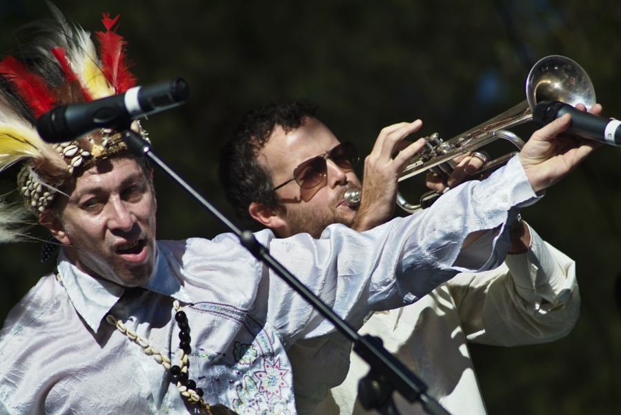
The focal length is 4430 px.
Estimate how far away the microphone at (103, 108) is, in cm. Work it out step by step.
Opposite edges: (38, 131), (189, 93)
True size parallel to the image plane ≈ 23.3 cm
Size in pixels = √((189 - 38)² + (131 - 93)²) = 156 px
Depth = focal length × true size / size in pixels = 4430 × 23.3 / 156 = 661.7 cm
